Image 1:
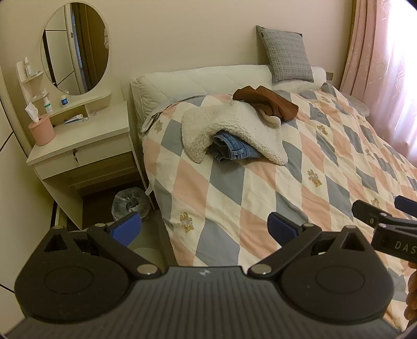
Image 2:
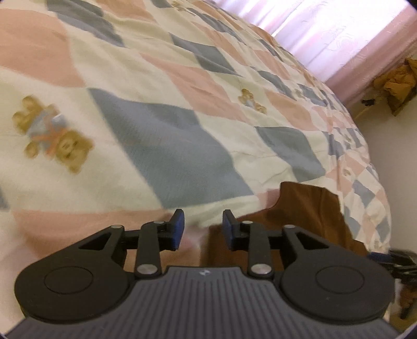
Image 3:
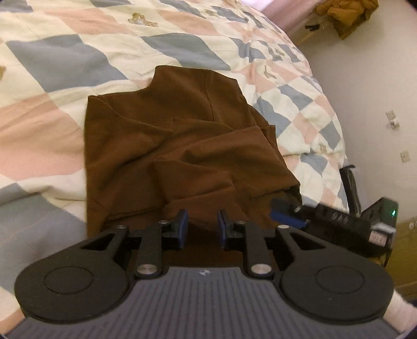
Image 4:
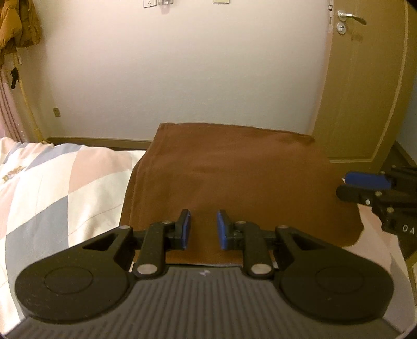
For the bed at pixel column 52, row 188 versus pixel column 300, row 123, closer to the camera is the bed at pixel column 52, row 188.
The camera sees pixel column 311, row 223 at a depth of 165mm.
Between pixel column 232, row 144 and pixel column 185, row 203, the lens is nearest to pixel column 185, row 203.
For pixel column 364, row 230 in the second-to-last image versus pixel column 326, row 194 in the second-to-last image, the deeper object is pixel column 326, row 194 in the second-to-last image.
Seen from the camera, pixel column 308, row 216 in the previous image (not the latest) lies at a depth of 209mm.
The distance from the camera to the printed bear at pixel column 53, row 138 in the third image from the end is 117mm.
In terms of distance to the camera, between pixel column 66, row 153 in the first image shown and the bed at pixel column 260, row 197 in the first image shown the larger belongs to pixel column 66, row 153 in the first image shown.
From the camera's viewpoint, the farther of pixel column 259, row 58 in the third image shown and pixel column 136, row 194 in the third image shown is pixel column 259, row 58 in the third image shown.
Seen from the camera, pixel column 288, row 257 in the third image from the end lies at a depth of 72mm.
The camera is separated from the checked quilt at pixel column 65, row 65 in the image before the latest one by 189mm.
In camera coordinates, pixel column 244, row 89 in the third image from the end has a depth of 364mm.
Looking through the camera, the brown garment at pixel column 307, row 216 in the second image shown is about 254mm away.
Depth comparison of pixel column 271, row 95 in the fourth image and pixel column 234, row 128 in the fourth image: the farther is pixel column 271, row 95 in the fourth image.
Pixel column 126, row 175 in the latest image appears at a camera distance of 329mm.
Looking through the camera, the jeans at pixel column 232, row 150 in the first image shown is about 588mm away.
